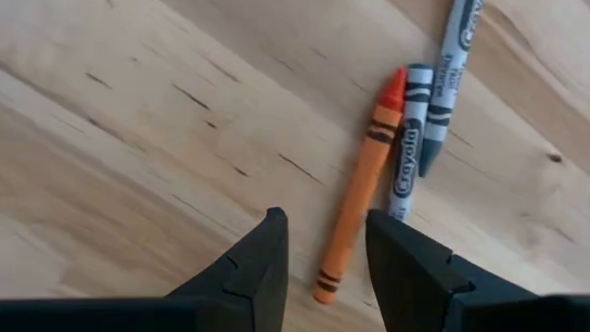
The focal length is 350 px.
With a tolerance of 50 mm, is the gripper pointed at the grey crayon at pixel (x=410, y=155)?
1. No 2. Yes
2
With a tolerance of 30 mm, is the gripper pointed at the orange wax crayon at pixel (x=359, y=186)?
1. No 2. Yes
2
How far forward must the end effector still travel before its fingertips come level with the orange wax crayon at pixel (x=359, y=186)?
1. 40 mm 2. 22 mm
2
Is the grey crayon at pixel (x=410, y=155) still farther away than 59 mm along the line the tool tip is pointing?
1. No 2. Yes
1
